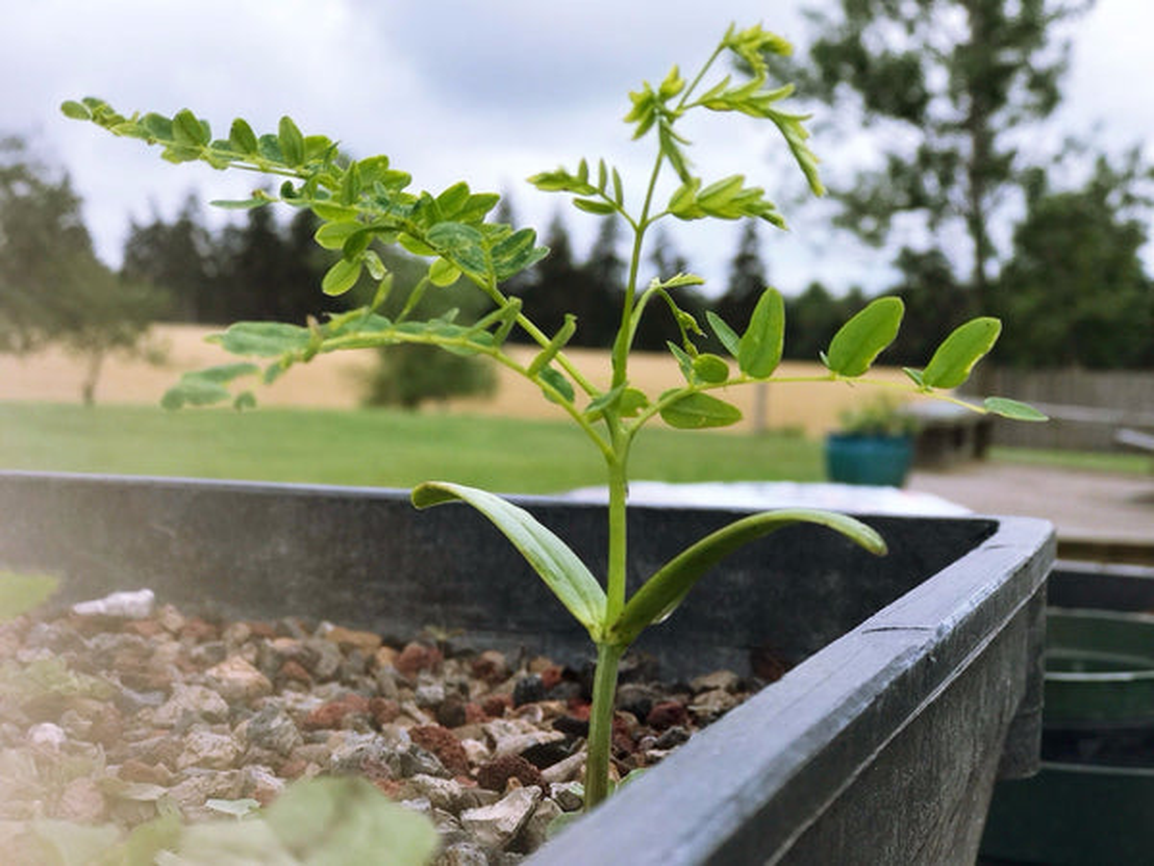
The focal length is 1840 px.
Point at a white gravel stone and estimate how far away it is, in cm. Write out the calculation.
Location: (120, 605)
Edge pixels: (74, 609), (154, 601)
Size in the image = √((154 - 74)² + (609 - 601)²) = 80 px
Real size ≈ 2.1 cm
Depth = focal length · real size / size in the image = 1840 · 2.1 / 80 = 48.3 cm
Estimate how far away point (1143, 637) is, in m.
0.523
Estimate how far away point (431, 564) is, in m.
0.472
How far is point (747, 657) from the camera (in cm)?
46.5
